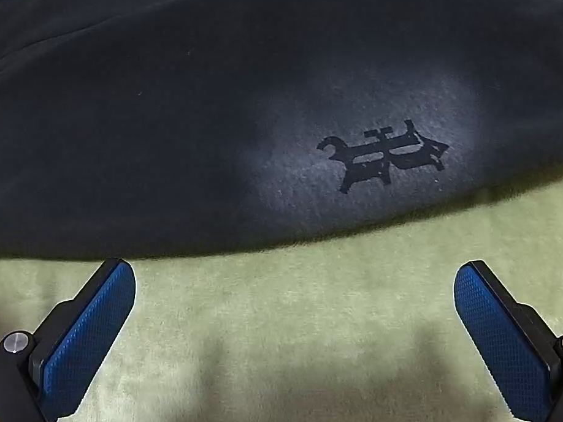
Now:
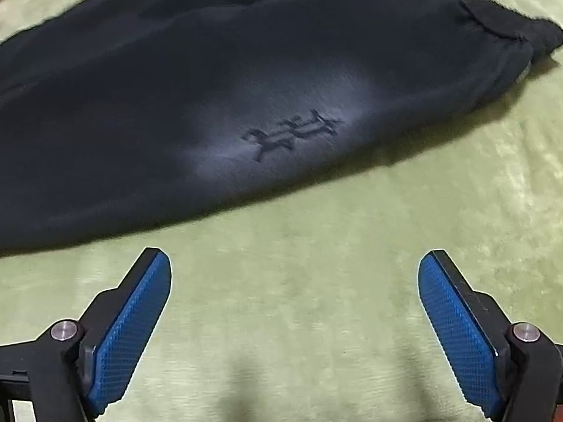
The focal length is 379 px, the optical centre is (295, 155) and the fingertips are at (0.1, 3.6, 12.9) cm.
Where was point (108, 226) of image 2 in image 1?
[143, 244]
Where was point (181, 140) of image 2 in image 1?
[241, 139]
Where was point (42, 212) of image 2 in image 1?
[62, 211]
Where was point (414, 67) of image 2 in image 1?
[522, 81]
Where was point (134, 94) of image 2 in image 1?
[181, 69]
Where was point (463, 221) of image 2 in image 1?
[560, 285]
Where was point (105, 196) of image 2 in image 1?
[141, 204]
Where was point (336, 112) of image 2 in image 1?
[435, 128]
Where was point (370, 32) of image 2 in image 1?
[475, 27]
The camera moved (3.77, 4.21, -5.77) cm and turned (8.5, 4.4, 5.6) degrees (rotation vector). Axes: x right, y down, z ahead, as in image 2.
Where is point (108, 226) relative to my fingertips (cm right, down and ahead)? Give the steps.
Match in image 1: (143, 244)
Lens distortion: noticeable, but triangulation still works here
Corrected for the turn = (143, 244) rotated by (-8.5, -4.4, -5.6) degrees = (112, 328)
Disparity in y = 328 - 226 = 102 px
Pixels from centre = 328 - 155 = 173 px
Depth = (focal length × move down - pixels from centre × move ahead) / disparity = (379 × 4.21 - 173 × (-5.77)) / 102 = (1595.59 - (-998.21)) / 102 = 2593.8 / 102 = 25.4 cm
Right of the camera ≈ -13.9 cm
Down from the camera ≈ 5.3 cm
From the fingertips = (right, down, depth) - fingertips = (-13.9, 5.3, 25.4) - (0.1, 3.6, 12.9) = (-14.0, 1.7, 12.5) cm
Is that point where the fingertips would close? no
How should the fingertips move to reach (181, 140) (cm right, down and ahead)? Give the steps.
Match in image 1: (241, 139)
Lens distortion: small
Corrected for the turn = (241, 139) rotated by (-8.5, -4.4, -5.6) degrees = (212, 202)
Disparity in y = 202 - 140 = 62 px
Pixels from centre = 202 - 155 = 47 px
Depth = (focal length × move down - pixels from centre × move ahead) / disparity = (379 × 4.21 - 47 × (-5.77)) / 62 = (1595.59 - (-271.19)) / 62 = 1866.78 / 62 = 30.1 cm
Right of the camera ≈ -9.4 cm
Down from the camera ≈ -1.2 cm
From the fingertips = (right, down, depth) - fingertips = (-9.4, -1.2, 30.1) - (0.1, 3.6, 12.9) = (-9.5, -4.8, 17.2) cm
Is that point where the fingertips would close? no
